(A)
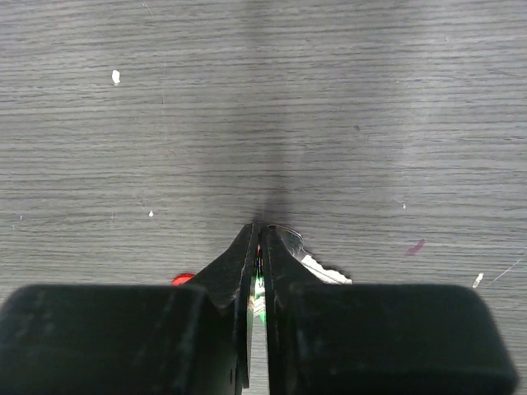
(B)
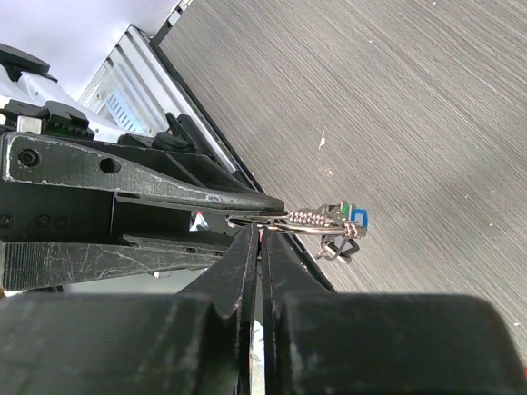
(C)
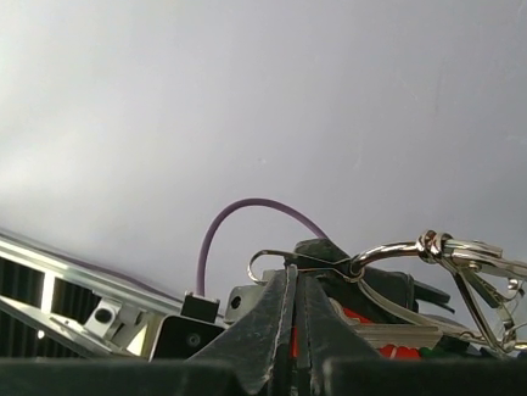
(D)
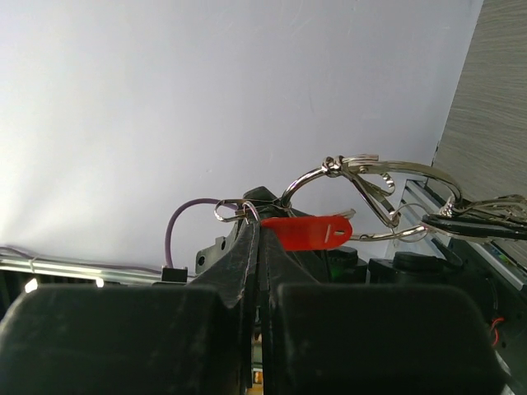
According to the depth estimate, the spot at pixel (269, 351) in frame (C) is eight centimetres from the camera.
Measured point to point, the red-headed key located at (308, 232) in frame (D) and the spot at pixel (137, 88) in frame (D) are fifty-seven centimetres apart.
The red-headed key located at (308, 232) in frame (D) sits fifteen centimetres from the camera.
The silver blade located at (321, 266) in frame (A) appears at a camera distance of fifteen centimetres.
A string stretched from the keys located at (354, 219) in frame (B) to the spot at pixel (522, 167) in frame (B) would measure twenty-four centimetres.
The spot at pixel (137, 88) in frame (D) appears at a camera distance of sixty centimetres.
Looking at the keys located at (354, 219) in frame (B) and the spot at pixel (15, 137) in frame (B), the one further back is the keys located at (354, 219) in frame (B).
